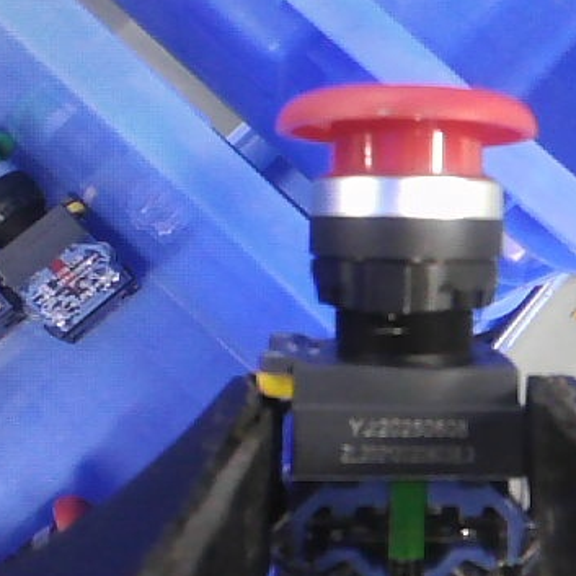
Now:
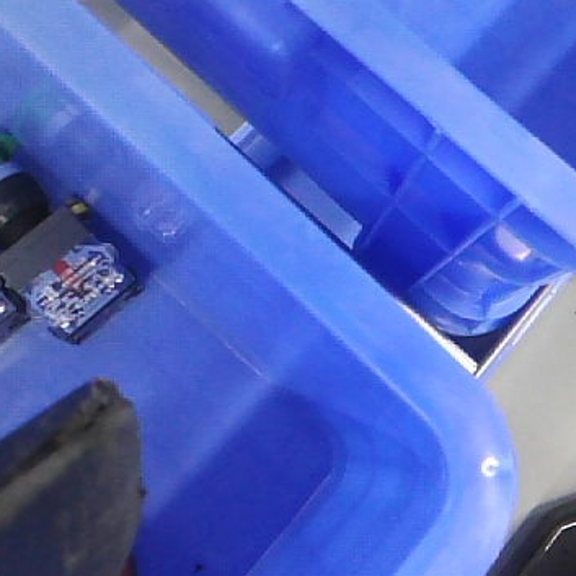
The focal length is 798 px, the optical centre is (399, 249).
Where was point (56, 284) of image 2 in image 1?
[52, 283]
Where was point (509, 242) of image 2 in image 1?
[504, 242]
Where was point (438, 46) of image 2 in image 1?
[434, 47]
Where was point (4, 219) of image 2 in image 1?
[0, 217]
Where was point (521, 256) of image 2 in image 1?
[515, 257]
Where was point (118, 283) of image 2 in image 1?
[114, 281]
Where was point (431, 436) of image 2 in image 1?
hidden
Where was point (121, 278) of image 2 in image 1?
[117, 276]
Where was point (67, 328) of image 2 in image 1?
[63, 327]
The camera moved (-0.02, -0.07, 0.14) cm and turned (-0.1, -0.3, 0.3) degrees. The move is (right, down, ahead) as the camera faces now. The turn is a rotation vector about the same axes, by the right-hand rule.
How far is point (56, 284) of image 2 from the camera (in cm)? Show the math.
Match in image 1: (52, 283)
Lens distortion: small
With the camera's turn undone = (52, 283) rotated by (0.1, 0.3, -0.3) degrees = (57, 283)
Shift in x = 57 - 56 = 1 px, too small to triangulate
Estimated depth ≈ 28.3 cm
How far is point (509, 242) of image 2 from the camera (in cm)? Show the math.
Match in image 1: (504, 242)
Lens distortion: small
With the camera's turn undone = (504, 242) rotated by (0.1, 0.3, -0.3) degrees = (508, 240)
Shift in y = 240 - 242 = -2 px, too small to triangulate
Estimated depth ≈ 22.8 cm
